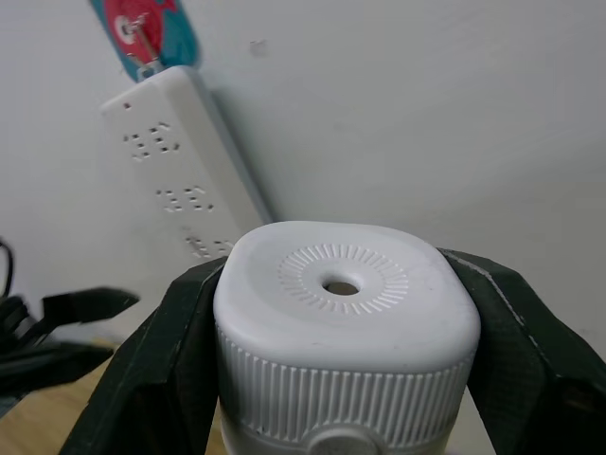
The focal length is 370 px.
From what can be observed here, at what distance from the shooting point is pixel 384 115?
0.634 ft

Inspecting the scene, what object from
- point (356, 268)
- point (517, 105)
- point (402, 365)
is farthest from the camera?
point (517, 105)

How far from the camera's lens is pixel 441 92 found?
17.4cm

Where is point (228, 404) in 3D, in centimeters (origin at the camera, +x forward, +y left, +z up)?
(7.2, 1.5, -3.4)

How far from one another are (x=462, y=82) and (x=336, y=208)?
0.342 feet

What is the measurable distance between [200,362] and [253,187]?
0.564 ft

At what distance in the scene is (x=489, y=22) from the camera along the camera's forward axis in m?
0.151

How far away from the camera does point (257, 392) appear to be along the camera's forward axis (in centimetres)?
6.6

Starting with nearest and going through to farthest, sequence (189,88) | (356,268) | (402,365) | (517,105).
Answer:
(402,365), (356,268), (517,105), (189,88)

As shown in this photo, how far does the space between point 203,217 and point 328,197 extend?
8.8 centimetres

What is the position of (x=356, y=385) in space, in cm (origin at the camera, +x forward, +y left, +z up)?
(6.1, -0.9, -2.6)

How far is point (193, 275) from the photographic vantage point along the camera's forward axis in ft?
0.269

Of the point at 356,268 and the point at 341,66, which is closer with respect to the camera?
the point at 356,268

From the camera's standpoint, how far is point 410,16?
164 millimetres

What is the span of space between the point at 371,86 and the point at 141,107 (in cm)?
13.8

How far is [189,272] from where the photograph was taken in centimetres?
8.5

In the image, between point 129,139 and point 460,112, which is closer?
point 460,112

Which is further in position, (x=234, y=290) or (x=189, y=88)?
(x=189, y=88)

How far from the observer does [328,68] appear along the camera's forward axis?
196 millimetres

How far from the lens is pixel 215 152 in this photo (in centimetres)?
21.9

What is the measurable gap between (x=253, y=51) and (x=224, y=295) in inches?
7.14

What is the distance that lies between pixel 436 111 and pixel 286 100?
8.7cm

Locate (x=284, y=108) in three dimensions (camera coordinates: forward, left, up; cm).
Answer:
(22.3, 1.1, 7.1)
